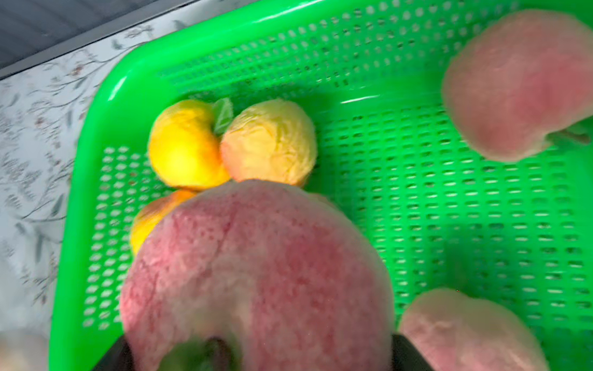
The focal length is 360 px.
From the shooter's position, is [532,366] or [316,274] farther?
[532,366]

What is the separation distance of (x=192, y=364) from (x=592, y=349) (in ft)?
0.761

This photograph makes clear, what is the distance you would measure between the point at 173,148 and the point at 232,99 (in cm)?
6.0

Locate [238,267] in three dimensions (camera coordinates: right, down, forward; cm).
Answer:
(-1.3, 1.6, 7.7)

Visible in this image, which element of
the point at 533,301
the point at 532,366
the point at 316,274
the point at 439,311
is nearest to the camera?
the point at 316,274

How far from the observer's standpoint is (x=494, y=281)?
0.766 ft

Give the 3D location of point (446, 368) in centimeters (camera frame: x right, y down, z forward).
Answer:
(6.8, 7.7, 18.1)

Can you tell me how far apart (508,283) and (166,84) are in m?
0.263

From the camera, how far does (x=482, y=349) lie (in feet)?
0.589

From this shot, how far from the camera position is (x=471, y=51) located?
0.198 metres

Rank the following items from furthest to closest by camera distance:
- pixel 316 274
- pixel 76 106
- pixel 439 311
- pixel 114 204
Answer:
pixel 76 106, pixel 114 204, pixel 439 311, pixel 316 274

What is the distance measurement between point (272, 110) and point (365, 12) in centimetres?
8.3

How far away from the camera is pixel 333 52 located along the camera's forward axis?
240 mm

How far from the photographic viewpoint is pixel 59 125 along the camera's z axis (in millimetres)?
456

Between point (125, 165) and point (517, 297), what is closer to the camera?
point (517, 297)

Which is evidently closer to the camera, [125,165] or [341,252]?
[341,252]

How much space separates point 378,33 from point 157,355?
0.206 metres

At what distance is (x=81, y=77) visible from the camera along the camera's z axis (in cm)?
45.3

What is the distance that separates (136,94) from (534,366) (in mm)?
286

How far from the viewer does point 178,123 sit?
265 millimetres

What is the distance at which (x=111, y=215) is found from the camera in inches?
11.16

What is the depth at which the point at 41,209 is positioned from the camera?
44.3cm

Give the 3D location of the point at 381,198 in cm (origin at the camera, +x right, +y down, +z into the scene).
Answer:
(5.9, 0.7, 26.7)
